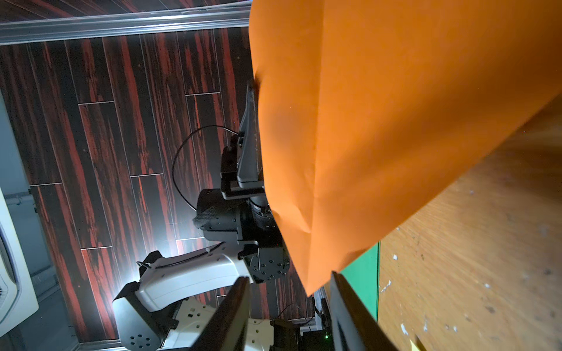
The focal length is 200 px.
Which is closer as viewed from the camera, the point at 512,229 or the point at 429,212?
the point at 512,229

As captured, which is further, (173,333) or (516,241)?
(173,333)

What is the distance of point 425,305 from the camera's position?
0.125 meters

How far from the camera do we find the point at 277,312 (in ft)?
2.563

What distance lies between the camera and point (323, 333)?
421mm

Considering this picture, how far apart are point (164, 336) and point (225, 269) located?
0.529ft

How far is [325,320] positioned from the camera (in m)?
0.490

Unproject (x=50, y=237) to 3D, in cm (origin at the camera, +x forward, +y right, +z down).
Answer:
(72.3, -86.0, 21.9)

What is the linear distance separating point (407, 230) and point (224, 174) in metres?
0.162

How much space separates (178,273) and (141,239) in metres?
0.592

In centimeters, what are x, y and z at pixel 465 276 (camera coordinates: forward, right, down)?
(9.4, 8.7, 4.6)

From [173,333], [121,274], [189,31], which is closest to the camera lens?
[173,333]

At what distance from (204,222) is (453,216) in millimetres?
256

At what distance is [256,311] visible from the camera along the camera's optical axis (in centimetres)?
78.1

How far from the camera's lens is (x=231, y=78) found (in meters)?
0.632

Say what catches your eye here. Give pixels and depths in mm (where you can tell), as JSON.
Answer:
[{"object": "green paper", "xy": [364, 279], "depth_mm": 220}, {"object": "orange paper", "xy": [380, 121]}]

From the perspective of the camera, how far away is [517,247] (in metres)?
0.071

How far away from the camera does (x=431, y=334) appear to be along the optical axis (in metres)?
0.122
